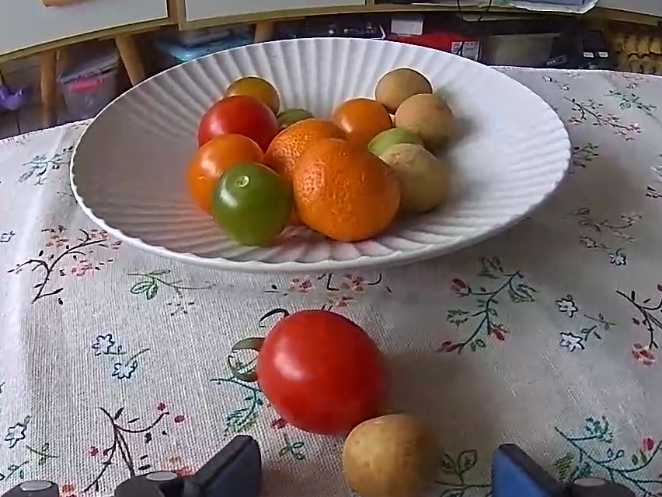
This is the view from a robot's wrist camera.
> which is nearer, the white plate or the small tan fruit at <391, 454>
small tan fruit
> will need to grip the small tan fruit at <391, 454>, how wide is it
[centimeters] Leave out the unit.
2.4
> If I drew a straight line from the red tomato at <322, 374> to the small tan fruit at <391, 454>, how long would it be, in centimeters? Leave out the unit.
2.8
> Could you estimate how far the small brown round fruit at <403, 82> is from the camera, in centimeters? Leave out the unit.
25.5
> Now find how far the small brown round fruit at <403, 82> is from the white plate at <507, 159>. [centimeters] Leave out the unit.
6.7
